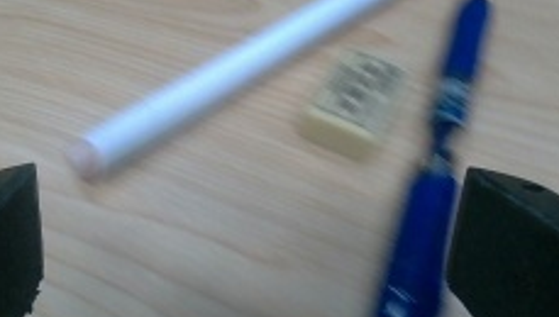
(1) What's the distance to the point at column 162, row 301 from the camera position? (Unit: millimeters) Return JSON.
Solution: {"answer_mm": 134}
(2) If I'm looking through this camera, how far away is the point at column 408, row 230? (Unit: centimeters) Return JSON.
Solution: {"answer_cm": 14.2}
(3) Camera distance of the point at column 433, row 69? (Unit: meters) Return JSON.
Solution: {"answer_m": 0.190}
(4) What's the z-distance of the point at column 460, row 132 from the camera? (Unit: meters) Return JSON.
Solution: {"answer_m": 0.167}
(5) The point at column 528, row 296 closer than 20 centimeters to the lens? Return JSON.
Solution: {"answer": true}
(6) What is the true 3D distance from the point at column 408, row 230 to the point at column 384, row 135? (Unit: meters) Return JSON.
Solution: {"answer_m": 0.039}
